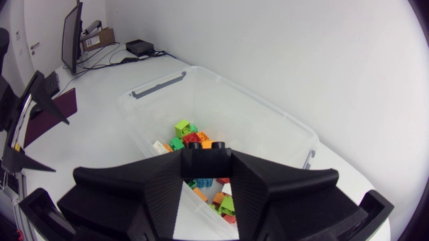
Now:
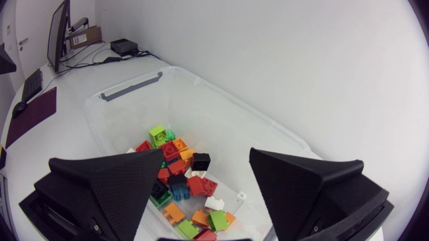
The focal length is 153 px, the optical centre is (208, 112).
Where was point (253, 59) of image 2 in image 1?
[267, 57]
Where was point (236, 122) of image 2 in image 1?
[253, 114]
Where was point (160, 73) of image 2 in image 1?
[184, 72]
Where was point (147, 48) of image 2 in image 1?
[163, 48]
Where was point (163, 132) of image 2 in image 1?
[188, 125]
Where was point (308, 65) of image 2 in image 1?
[317, 62]
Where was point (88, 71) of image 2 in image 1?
[105, 72]
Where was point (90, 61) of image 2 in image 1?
[107, 62]
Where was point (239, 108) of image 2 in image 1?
[256, 102]
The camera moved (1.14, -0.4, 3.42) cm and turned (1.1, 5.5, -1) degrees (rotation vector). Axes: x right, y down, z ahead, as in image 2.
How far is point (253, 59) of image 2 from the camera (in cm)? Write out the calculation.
In image 1: (267, 57)
Lens distortion: too large to triangulate
Depth ≈ 43.4 cm
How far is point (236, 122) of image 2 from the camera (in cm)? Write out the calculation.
In image 1: (253, 114)
Lens distortion: small
With the camera's turn undone = (253, 114) rotated by (-1.1, -5.5, 1) degrees = (237, 118)
Disparity in y = 118 − 122 = -4 px, too small to triangulate
Depth ≈ 22.4 cm
